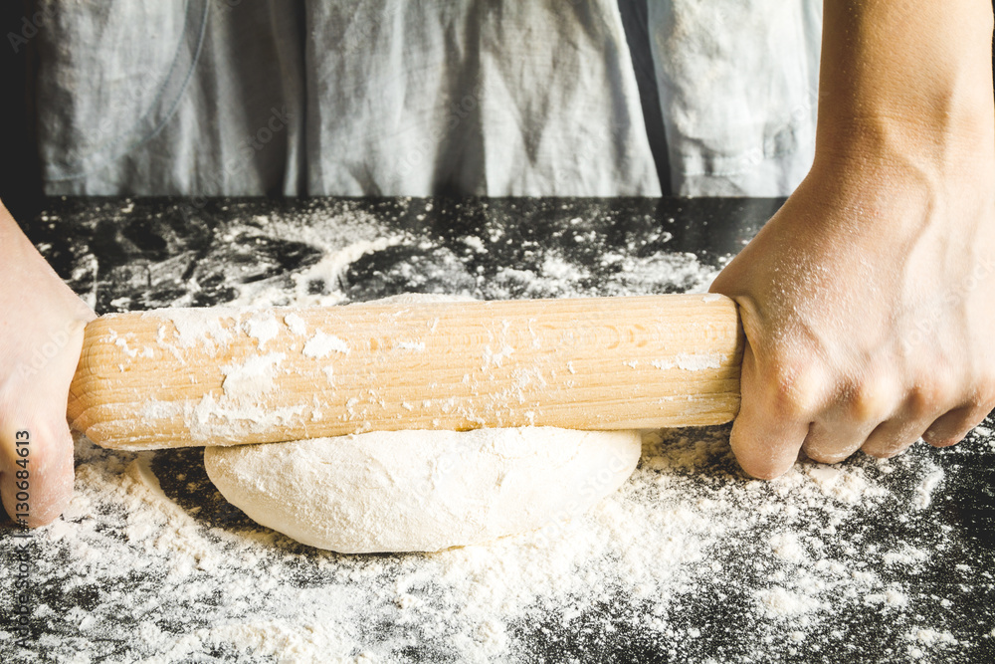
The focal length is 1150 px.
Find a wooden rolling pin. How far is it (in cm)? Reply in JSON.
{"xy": [407, 369], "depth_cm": 41.9}
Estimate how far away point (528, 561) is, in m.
0.418
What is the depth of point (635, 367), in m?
0.426
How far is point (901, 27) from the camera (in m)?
0.413
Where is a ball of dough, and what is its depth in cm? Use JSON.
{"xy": [422, 484], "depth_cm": 41.9}
